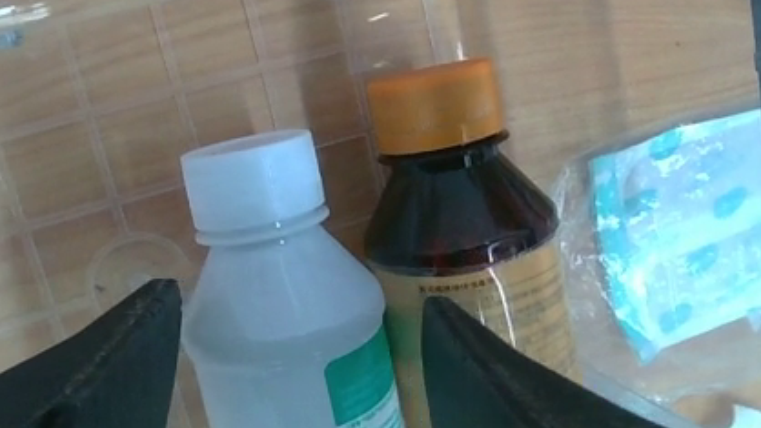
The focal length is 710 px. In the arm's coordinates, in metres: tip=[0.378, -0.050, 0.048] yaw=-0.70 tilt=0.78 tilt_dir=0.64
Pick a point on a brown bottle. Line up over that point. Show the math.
Brown bottle: pixel (463, 228)
Where the gripper would land: (298, 304)
Offset right in the picture ≈ 0.034 m
Offset up in the picture ≈ 0.017 m
Picture right, in the arm's axes = (cos(yaw), sin(yaw)) = (cos(-0.70), sin(-0.70)) = (0.765, -0.644)
Picture up, in the arm's axes = (-sin(yaw), cos(yaw)) = (0.644, 0.765)
Move = offset right × picture right + offset up × picture up = 0.034 × (0.765, -0.644) + 0.017 × (0.644, 0.765) = (0.037, -0.009) m
Goal = tip + move = (0.378, -0.050) + (0.037, -0.009) = (0.415, -0.059) m
Length of the move = √(0.037² + (-0.009)²) = 0.038 m
Already lined up (within 0.02 m)? 0.038 ≥ 0.02, so no
